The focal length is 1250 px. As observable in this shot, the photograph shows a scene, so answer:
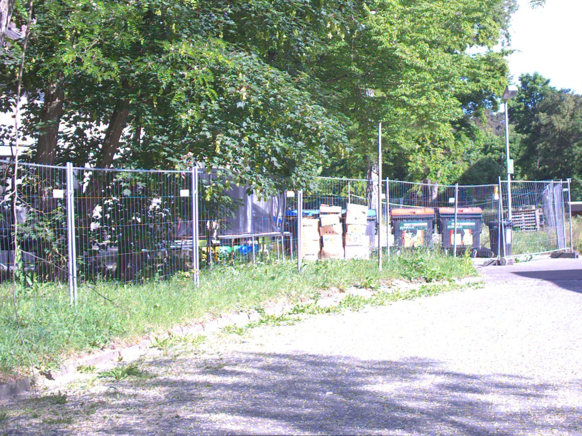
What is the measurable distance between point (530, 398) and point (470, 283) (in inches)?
583

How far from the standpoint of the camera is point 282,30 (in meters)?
22.0

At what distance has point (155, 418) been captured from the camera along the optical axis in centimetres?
908

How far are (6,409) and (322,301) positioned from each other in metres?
8.70

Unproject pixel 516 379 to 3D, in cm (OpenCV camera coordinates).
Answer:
(197, 141, 1087)

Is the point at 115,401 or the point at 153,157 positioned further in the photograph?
the point at 153,157

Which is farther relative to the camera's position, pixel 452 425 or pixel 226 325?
pixel 226 325

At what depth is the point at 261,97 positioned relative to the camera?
17.9m

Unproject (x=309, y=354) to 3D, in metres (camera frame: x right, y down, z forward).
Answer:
(0.19, 1.40, 12.86)

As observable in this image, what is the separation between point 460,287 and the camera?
22689 mm

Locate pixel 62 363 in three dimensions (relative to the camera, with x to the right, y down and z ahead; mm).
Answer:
(-2135, 1348, 11633)

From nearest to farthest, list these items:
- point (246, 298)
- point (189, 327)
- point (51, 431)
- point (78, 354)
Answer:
point (51, 431) → point (78, 354) → point (189, 327) → point (246, 298)

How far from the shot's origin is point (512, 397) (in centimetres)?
981

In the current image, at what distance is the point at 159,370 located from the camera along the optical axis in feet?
38.7

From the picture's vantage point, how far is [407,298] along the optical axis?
20.3 metres

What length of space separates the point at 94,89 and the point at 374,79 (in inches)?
720

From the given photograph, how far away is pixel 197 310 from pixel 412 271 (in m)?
8.41

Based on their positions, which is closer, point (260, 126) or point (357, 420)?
point (357, 420)

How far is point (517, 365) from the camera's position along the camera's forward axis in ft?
38.6

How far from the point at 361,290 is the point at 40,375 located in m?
10.5

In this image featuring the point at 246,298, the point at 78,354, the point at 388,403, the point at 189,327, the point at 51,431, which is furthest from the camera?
the point at 246,298

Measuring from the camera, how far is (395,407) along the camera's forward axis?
9482mm

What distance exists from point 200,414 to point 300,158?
970 cm
